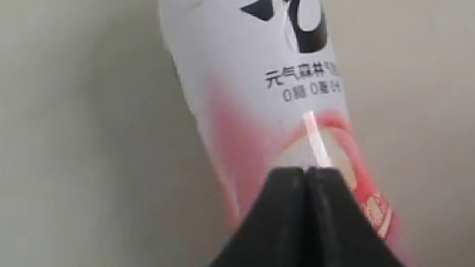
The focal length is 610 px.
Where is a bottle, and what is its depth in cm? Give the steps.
Location: (241, 13)
Edges: (183, 91), (331, 42)
Size in pixels = √((331 - 183)² + (91 - 42)²) = 156 px
True size ≈ 5.9 cm
Distance from the camera = focal length · true size / size in pixels = 610 · 5.9 / 156 = 23.1 cm
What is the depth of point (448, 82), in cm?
28.8
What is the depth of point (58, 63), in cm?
28.8
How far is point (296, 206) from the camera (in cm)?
9.8
